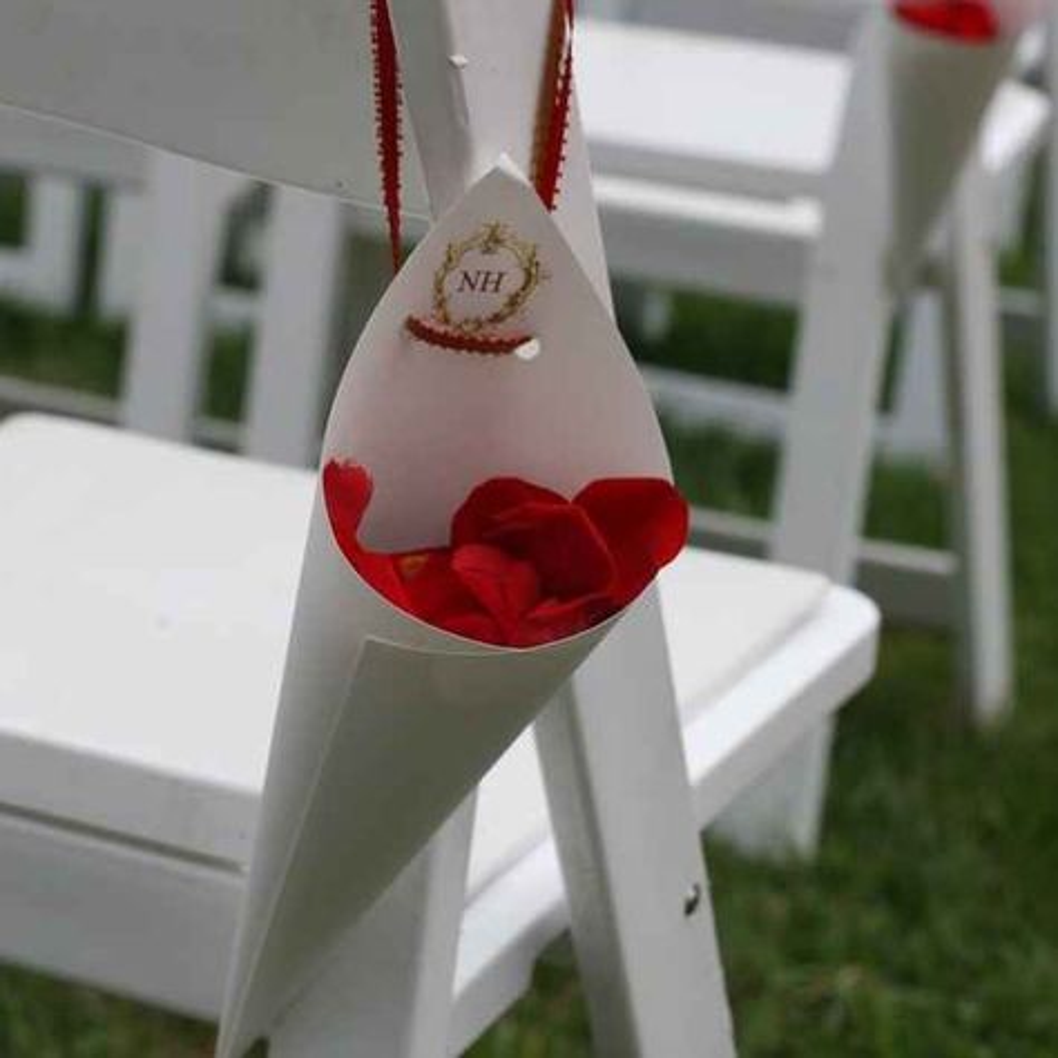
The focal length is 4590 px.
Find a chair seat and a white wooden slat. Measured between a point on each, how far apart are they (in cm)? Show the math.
Chair seat: pixel (739, 110), depth ≈ 311.4 cm
White wooden slat: pixel (833, 422), depth ≈ 299.0 cm
Difference in the image plane ≈ 22.2 cm
Depth difference = 311.4 - 299.0 = 12.4 cm
Total distance = sqrt(difference in the image plane^2 + depth difference^2) = sqrt(22.2^2 + 12.4^2) = 25.4 cm
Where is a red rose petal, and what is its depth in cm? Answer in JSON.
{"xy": [347, 527], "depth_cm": 149.8}
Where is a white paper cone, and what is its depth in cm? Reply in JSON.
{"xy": [934, 123], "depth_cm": 276.9}
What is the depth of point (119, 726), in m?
1.745
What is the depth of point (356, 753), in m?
1.532
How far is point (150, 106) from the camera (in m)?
1.593
